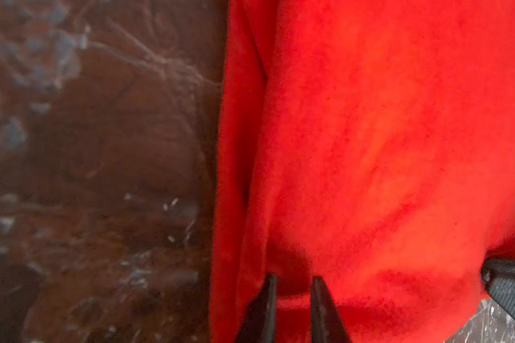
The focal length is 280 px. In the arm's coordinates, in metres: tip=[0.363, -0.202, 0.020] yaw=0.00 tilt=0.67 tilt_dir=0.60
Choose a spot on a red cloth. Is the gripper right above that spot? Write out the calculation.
Red cloth: at (414, 17)
Where the gripper would land: (287, 292)
Error right in the picture ≈ 0.044 m
Error up in the picture ≈ 0.089 m
Picture right, in the arm's axes = (cos(yaw), sin(yaw)) = (cos(0.00), sin(0.00)) = (1.000, 0.000)
Picture up, in the arm's axes = (-sin(yaw), cos(yaw)) = (0.000, 1.000)
Move = error right × picture right + error up × picture up = 0.044 × (1.000, 0.000) + 0.089 × (0.000, 1.000) = (0.044, 0.089) m
New position = tip + move = (0.363, -0.202) + (0.044, 0.089) = (0.407, -0.113) m
Distance to move = √(0.044² + 0.089²) = 0.099 m
Lined up (within 0.02 m)? 0.099 ≥ 0.02, so no
